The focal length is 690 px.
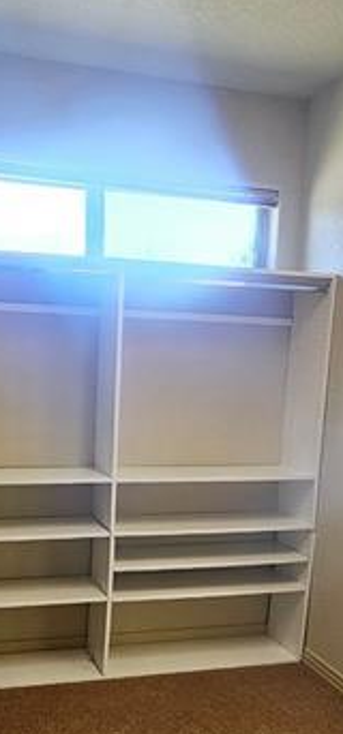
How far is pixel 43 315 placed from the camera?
9.97 ft

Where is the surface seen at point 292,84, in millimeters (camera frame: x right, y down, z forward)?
(518, -1193, 3314)

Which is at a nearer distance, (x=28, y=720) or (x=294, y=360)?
(x=28, y=720)

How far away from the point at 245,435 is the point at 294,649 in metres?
1.06

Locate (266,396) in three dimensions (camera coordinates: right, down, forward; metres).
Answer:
(0.46, 0.17, 3.40)

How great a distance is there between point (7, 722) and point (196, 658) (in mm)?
1002

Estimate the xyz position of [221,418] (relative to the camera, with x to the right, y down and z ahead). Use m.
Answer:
(0.24, 0.27, 3.32)

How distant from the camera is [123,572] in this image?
9.85ft

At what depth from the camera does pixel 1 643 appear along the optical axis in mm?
2968

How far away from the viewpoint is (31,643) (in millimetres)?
3016

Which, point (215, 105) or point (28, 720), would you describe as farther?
point (215, 105)

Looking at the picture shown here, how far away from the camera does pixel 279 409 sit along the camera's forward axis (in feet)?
11.2

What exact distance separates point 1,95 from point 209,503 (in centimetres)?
199

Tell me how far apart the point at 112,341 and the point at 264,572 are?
1402 mm

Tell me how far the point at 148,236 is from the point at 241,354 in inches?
27.0

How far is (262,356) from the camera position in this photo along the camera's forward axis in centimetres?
339

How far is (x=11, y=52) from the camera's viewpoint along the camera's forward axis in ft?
9.81

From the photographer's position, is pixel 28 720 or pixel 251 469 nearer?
pixel 28 720

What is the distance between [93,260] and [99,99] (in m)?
0.78

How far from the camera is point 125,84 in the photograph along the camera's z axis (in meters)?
3.18

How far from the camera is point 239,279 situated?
3.01 m
